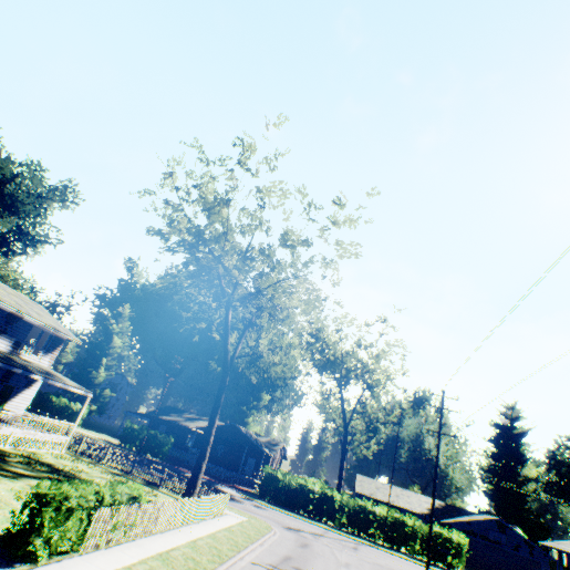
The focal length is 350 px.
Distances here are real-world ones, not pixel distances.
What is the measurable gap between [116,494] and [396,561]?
85.8 ft

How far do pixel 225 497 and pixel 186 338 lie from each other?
46.7 m

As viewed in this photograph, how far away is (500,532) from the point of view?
4098 centimetres

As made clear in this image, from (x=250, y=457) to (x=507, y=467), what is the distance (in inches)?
1657

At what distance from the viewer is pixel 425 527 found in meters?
34.4

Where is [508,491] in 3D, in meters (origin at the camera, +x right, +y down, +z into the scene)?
(34.13, 31.93, 56.07)

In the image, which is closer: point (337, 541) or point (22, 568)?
point (22, 568)

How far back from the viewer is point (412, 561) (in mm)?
30484

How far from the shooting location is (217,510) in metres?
21.8

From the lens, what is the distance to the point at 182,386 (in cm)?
7632

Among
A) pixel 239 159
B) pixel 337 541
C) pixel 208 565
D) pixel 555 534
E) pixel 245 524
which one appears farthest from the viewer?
pixel 555 534

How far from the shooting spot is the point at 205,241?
25.4 m

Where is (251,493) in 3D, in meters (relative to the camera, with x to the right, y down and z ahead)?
(-3.92, 23.61, 39.80)

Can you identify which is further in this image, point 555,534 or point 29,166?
point 555,534

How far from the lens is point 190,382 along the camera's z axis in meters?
73.8

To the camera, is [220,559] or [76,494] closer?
[76,494]

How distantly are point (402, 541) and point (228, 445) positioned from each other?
26163 millimetres

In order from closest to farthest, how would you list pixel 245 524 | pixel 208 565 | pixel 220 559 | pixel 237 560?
pixel 208 565 → pixel 220 559 → pixel 237 560 → pixel 245 524

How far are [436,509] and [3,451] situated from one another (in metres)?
50.7

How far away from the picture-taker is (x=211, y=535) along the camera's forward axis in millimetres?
17078

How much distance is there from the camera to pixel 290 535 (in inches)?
944

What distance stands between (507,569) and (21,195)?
67861mm

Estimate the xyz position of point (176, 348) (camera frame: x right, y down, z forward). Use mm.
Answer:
(-21035, 12176, 66777)
